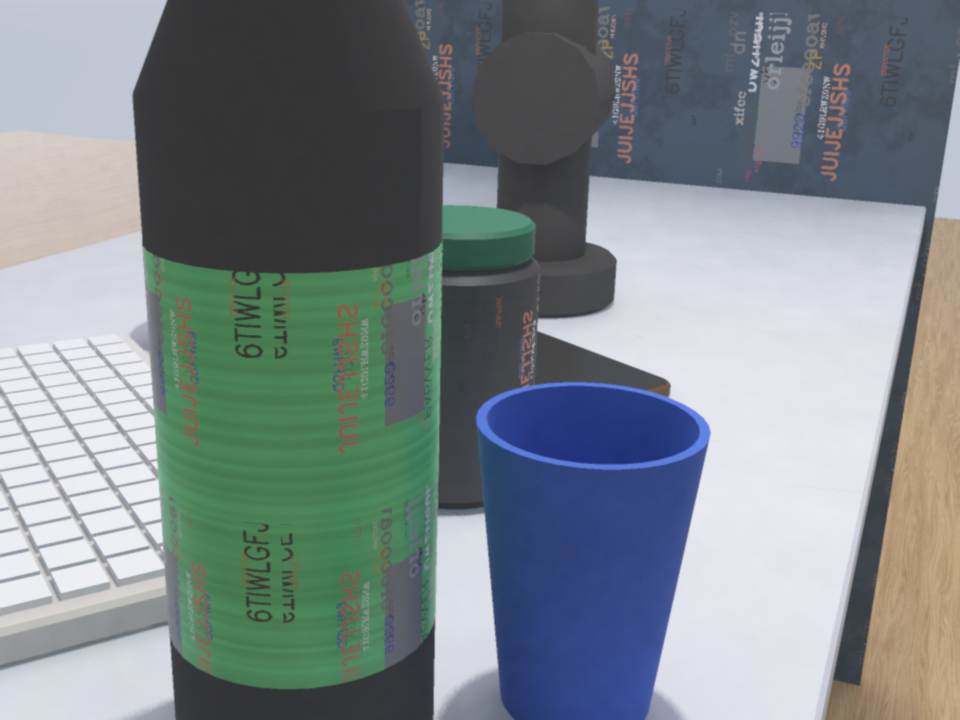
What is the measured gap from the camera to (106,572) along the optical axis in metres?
0.39

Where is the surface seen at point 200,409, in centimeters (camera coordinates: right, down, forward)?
(-6.7, 1.2, 26.7)

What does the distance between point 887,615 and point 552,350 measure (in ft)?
3.64

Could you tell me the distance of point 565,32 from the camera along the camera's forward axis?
72.1 centimetres

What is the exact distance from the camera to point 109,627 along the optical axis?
0.37 metres

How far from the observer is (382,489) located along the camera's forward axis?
27.9 cm

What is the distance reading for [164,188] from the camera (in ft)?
0.84

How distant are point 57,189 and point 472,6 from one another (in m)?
3.61

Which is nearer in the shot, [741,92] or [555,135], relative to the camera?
[555,135]

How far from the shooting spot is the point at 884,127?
3.971ft

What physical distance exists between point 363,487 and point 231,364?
1.77 inches

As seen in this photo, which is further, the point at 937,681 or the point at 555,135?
the point at 937,681

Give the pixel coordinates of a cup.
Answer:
(585, 541)

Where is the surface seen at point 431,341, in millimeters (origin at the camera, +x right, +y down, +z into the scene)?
(-12, -5, 284)

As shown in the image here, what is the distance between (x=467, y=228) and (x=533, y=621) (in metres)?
0.18

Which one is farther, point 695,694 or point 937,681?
point 937,681

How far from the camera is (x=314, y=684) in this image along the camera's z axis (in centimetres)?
28.7

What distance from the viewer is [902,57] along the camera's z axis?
3.885ft
